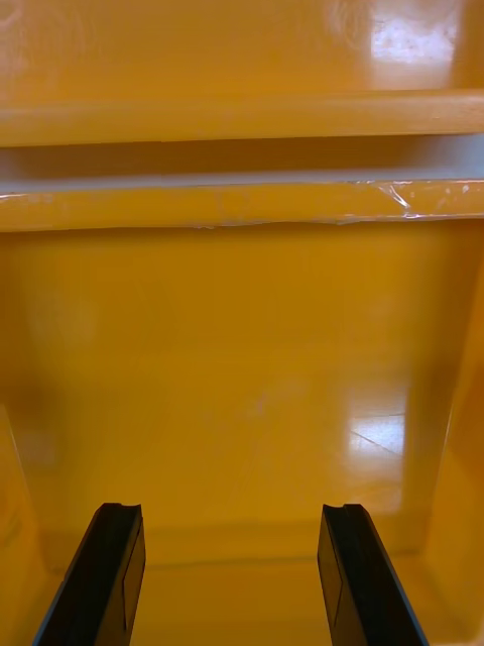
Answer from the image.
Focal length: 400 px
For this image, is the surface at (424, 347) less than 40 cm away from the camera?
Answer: yep
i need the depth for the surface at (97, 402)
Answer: From the viewpoint of this photo, the surface at (97, 402) is 26.0 cm away.
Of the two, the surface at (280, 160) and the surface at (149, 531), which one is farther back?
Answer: Measured from the camera, the farther of the surface at (280, 160) and the surface at (149, 531) is the surface at (149, 531).
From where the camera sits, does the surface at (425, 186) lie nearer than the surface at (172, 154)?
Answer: yep
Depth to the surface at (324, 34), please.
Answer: Seen from the camera, the surface at (324, 34) lies at a depth of 19.2 cm.
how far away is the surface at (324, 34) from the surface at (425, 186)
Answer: The vector from the surface at (425, 186) to the surface at (324, 34) has a length of 9.5 cm.
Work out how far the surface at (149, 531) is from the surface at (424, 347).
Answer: Going straight from the surface at (149, 531) to the surface at (424, 347) covers 23.9 cm.
